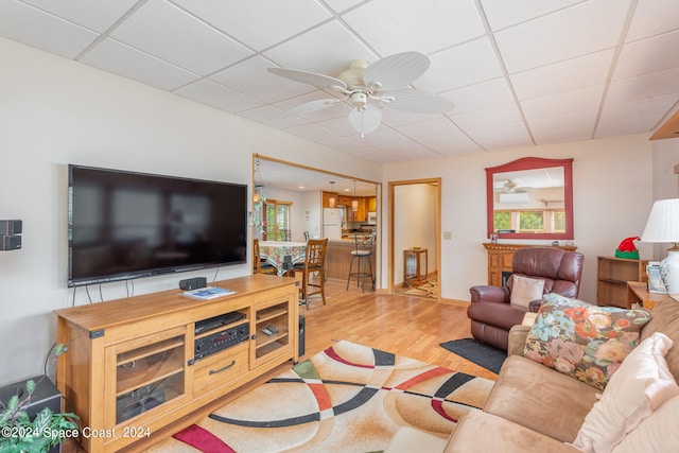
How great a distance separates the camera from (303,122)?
3.35 metres

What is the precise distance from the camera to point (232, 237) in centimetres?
285

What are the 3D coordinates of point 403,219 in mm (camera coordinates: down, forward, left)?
(-149, 6137, -1287)

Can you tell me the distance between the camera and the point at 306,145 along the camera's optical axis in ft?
13.3

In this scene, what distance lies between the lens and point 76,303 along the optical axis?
2100 mm

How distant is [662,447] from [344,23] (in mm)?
2082

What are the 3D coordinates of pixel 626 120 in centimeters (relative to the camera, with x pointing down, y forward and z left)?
(-112, 322, -302)

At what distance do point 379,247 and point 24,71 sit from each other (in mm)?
4881

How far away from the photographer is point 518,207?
177 inches

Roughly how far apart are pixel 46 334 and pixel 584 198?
567 centimetres

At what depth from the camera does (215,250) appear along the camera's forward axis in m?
2.71

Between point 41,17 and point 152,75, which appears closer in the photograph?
point 41,17

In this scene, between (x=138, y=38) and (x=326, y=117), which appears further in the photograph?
(x=326, y=117)

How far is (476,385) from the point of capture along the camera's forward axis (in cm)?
240

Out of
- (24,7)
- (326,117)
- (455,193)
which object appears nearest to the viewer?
(24,7)

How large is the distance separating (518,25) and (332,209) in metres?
8.34

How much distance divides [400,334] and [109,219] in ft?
9.86

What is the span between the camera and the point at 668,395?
97 centimetres

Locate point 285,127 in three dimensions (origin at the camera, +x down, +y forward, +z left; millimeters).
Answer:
(-1132, 3514, 615)

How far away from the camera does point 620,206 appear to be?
3.87m

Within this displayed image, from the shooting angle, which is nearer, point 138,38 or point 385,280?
point 138,38

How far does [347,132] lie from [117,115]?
2.27 meters

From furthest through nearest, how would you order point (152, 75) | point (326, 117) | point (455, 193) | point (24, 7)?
point (455, 193) > point (326, 117) > point (152, 75) > point (24, 7)
